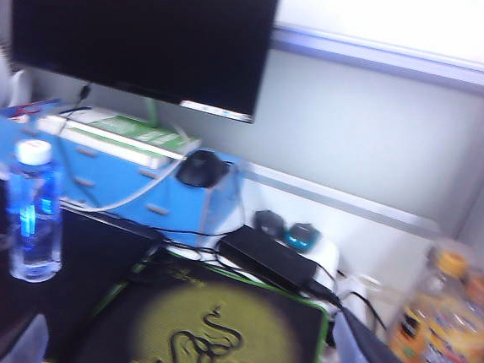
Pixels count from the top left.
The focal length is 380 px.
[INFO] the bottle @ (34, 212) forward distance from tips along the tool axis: 292mm
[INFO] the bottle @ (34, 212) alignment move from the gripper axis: left: 225mm, down: 212mm
